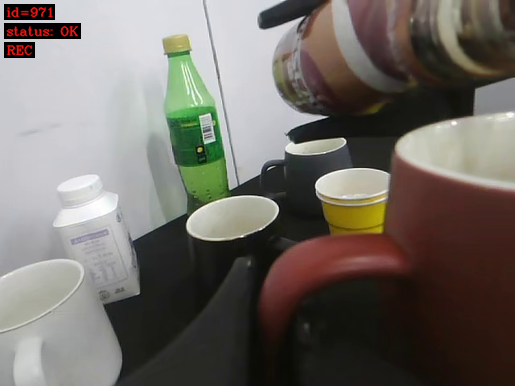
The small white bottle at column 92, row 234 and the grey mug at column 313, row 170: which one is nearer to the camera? the small white bottle
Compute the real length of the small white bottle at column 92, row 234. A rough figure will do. around 0.13 m
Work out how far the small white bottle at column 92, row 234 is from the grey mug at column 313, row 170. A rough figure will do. around 0.25 m
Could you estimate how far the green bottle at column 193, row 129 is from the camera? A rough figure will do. around 0.45 m
